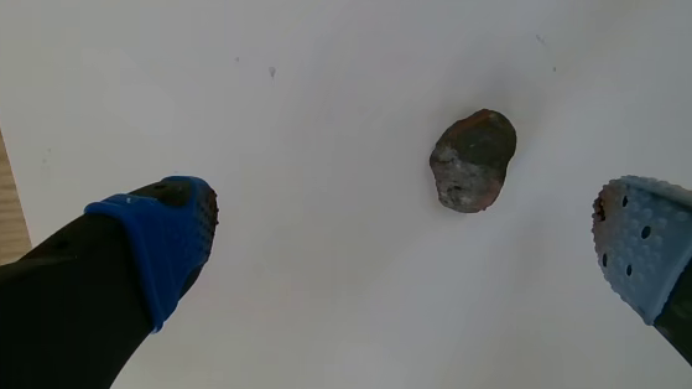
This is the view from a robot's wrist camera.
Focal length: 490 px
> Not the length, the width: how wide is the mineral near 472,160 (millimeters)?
19 millimeters
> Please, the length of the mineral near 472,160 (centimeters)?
2.8 centimeters
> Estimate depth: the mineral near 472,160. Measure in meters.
0.126 meters
